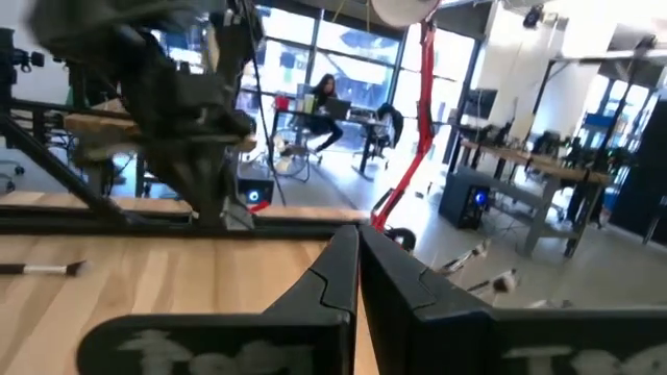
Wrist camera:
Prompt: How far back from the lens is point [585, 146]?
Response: 120.7 in.

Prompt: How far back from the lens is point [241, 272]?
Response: 20.9 in.

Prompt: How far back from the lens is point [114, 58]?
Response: 12.3 in.

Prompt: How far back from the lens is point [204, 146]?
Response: 14.3 in.

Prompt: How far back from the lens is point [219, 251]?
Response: 22.9 in.

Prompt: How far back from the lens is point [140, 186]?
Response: 94.8 in.

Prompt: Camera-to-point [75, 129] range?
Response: 54.1 in.

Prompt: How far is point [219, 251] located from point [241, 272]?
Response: 3.0 in.

